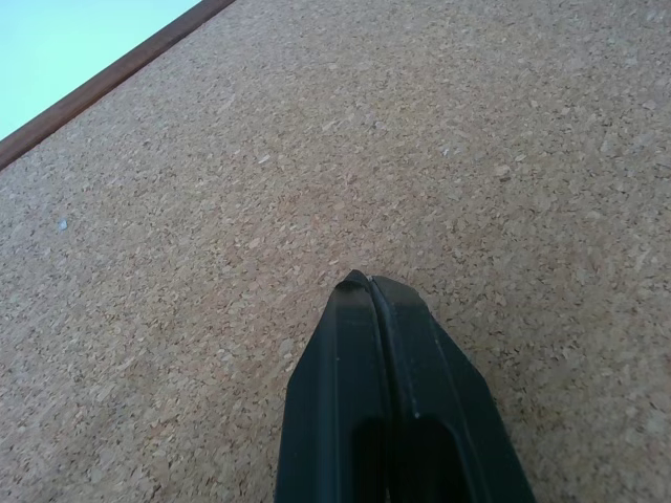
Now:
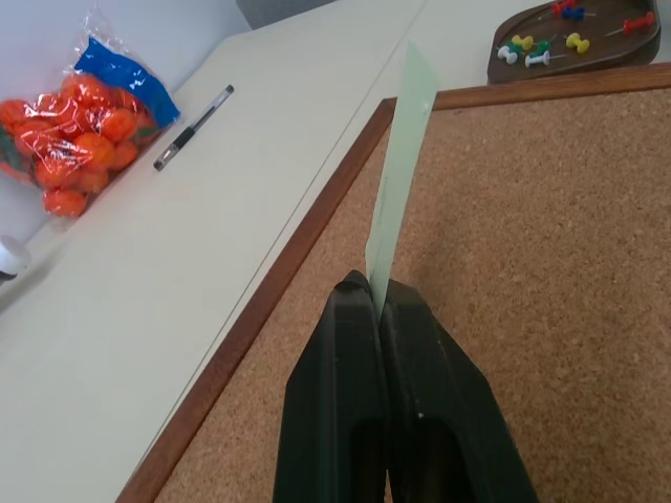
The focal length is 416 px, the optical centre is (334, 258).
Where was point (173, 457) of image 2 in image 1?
[100, 91]
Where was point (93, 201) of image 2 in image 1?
out of view
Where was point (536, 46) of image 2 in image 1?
out of view
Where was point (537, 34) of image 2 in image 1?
out of view
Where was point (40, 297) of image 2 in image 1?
out of view
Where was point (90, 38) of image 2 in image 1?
out of view
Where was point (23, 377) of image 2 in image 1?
out of view
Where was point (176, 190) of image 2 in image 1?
out of view
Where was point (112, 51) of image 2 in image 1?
out of view
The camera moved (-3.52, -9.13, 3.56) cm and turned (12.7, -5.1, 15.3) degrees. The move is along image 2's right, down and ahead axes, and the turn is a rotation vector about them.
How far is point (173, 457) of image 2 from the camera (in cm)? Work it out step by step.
In image 1: (100, 91)
Lens distortion: small
Corrected for the turn = (100, 91) rotated by (-12.7, 5.1, -15.3) degrees = (135, 250)
Shift in y = 250 - 457 = -207 px
Pixels from centre = 250 - 258 = -8 px
Depth = (focal length × move down - pixels from centre × move ahead) / shift = (416 × (-9.13) - (-8) × 3.56) / (-207) = (-3798.08 - (-28.48)) / (-207) = -3769.6 / (-207) = 18.2 cm
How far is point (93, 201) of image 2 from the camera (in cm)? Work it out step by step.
In image 1: out of view, so can't triangulate
Depth ≈ 47.4 cm
